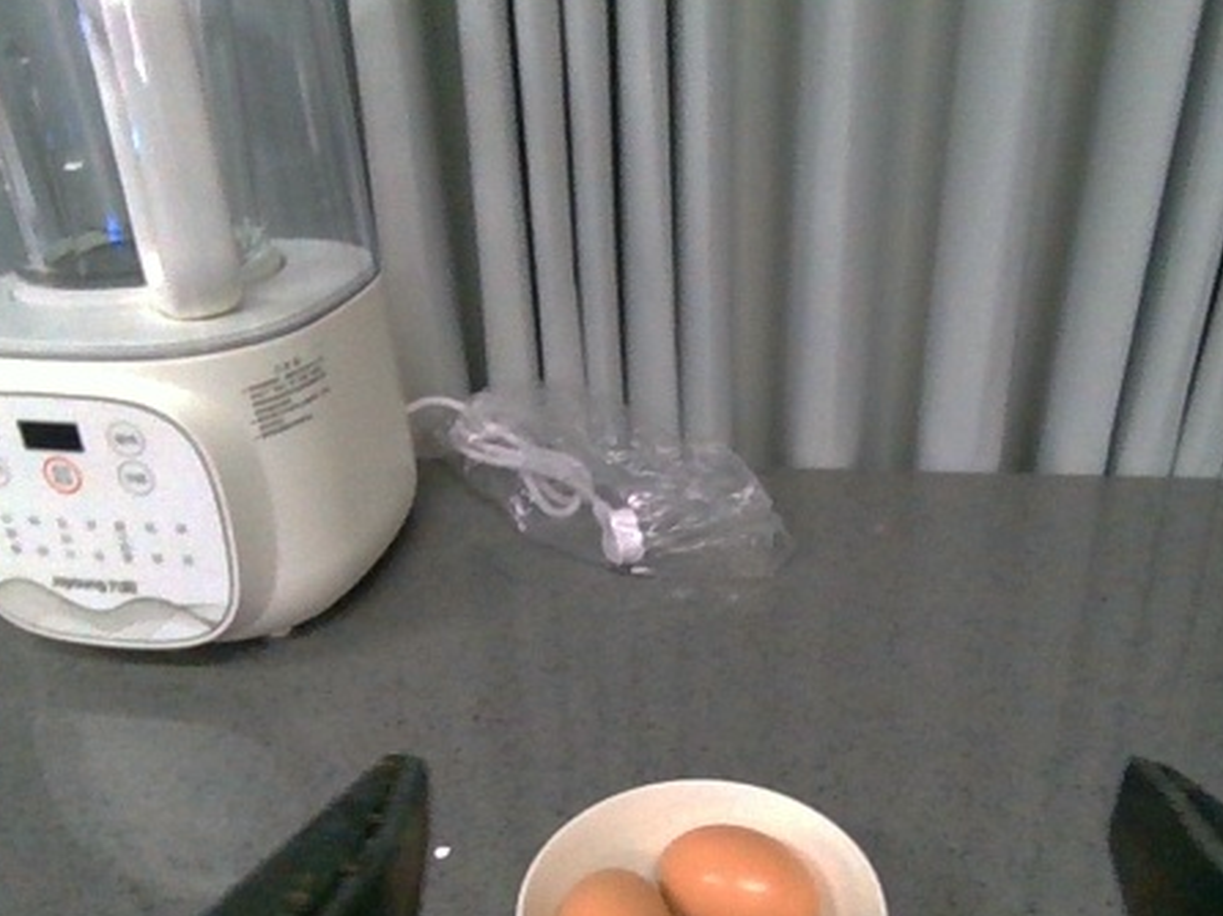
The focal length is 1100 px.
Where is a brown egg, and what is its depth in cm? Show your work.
Location: (736, 887)
Edge pixels: (662, 887), (815, 887)
Size in pixels = 815 - 662 = 153 px
Actual size ≈ 5.3 cm
Distance = focal length × actual size / size in pixels = 1100 × 5.3 / 153 = 38.1 cm
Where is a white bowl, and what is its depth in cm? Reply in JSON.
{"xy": [621, 832], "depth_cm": 39.2}
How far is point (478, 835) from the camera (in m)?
0.446
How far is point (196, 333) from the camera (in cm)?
48.1
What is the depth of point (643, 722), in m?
0.511
